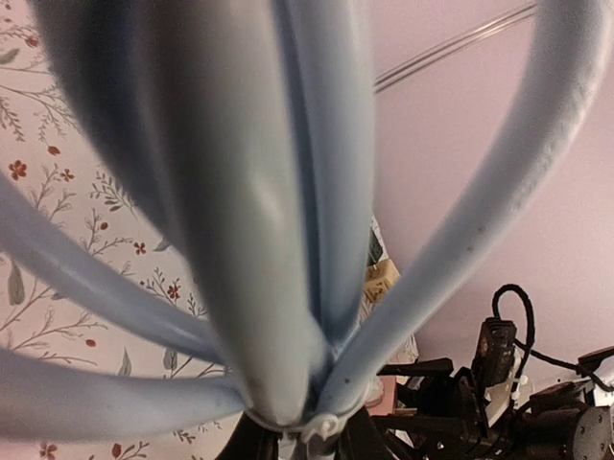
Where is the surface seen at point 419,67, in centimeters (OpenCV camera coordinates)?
(30.6, -41.8, 76.0)

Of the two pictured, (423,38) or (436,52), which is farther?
(436,52)

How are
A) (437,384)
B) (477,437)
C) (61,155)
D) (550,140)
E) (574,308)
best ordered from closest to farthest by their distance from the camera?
(550,140) < (477,437) < (61,155) < (437,384) < (574,308)

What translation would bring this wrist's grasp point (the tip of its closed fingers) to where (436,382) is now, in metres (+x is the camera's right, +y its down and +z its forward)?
(0.129, 0.101, 0.183)

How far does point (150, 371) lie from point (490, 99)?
0.851 metres

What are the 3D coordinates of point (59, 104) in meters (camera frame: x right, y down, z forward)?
(-0.228, -0.113, 0.233)

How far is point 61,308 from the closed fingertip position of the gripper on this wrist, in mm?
203

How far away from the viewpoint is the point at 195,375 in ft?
0.865

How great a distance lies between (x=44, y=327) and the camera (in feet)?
0.570

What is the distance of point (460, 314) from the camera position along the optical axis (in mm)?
732

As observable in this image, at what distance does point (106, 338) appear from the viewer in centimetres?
21.0

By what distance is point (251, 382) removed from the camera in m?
0.067

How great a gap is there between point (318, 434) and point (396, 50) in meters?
0.837

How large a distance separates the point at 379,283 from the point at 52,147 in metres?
0.518

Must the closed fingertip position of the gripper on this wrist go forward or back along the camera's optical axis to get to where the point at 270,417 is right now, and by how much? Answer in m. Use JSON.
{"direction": "back", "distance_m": 0.020}

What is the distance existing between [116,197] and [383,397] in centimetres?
29.3

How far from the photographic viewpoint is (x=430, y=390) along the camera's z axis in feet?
0.913

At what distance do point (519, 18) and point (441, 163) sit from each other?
0.458 meters

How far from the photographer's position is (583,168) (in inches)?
22.26

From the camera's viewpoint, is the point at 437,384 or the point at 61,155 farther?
the point at 437,384

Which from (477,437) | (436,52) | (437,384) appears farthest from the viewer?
(436,52)

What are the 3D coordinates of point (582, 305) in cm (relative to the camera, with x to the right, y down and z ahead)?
(67.2, 19.2, 57.4)

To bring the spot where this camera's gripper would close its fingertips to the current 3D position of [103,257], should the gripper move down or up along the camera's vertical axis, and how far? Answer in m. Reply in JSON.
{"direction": "up", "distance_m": 0.027}

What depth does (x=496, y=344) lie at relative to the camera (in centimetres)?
20.7

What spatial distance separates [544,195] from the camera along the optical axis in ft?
2.039

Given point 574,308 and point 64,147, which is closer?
point 64,147

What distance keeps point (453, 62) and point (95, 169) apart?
833 mm
